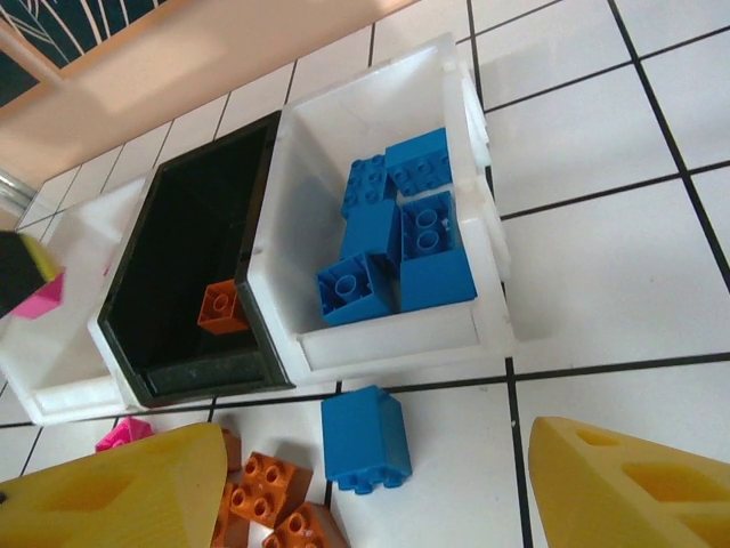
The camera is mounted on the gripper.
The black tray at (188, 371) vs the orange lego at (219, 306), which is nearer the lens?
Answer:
The black tray.
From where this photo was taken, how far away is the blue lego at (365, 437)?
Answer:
Approximately 0.210 meters.
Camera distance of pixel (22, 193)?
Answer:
Approximately 0.743 meters.
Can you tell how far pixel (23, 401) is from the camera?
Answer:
Approximately 0.338 meters.
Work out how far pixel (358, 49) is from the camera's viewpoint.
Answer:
Approximately 0.459 meters.
